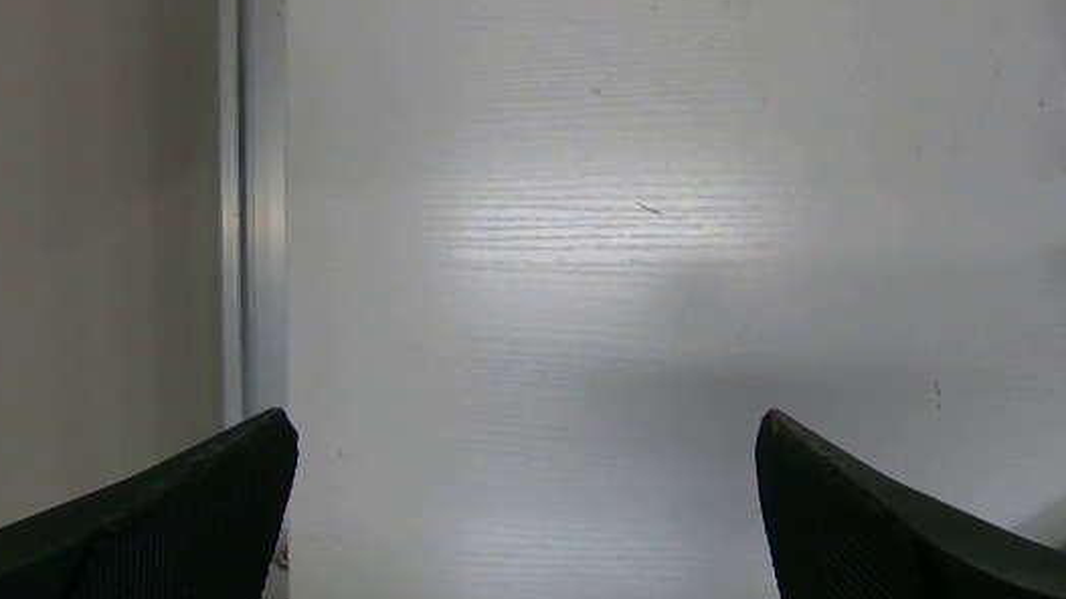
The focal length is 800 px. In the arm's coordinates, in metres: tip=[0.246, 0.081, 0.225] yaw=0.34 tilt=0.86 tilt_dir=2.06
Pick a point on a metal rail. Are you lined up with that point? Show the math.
Metal rail: at (261, 140)
Going straight down, the gripper lands at: (621, 351)
Offset right in the picture ~ -0.174 m
Offset up in the picture ~ 0.099 m
Picture right, in the arm's axes = (cos(yaw), sin(yaw)) = (cos(0.34), sin(0.34)) = (0.943, 0.333)
Picture up, in the arm's axes = (-sin(yaw), cos(yaw)) = (-0.333, 0.943)
Move = offset right * picture right + offset up * picture up = -0.174 * (0.943, 0.333) + 0.099 * (-0.333, 0.943) = (-0.197, 0.035) m
New position = tip + move = (0.246, 0.081) + (-0.197, 0.035) = (0.049, 0.116) m
Length of the move = sqrt((-0.197)**2 + 0.035**2) = 0.200 m
Lined up (within 0.02 m)? 0.200 >= 0.02, so no
